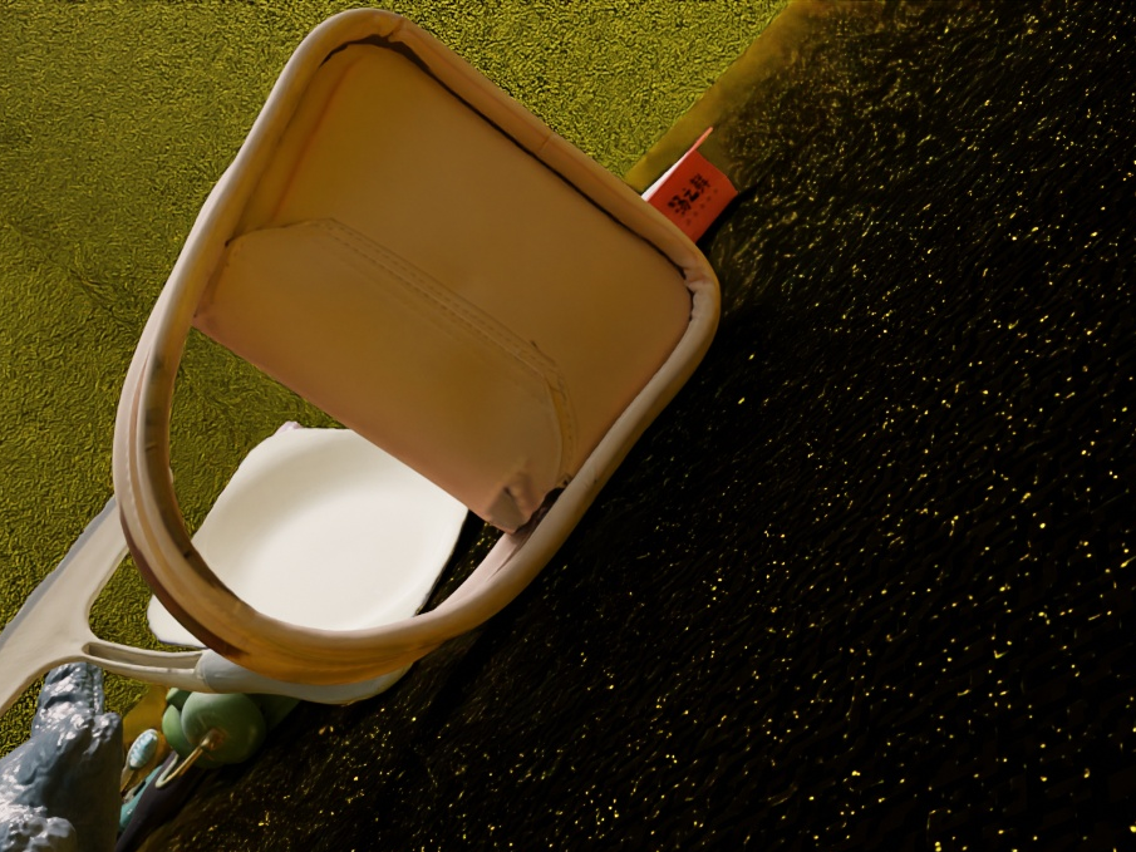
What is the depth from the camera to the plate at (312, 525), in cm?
61.4
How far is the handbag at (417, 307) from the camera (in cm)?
42.2
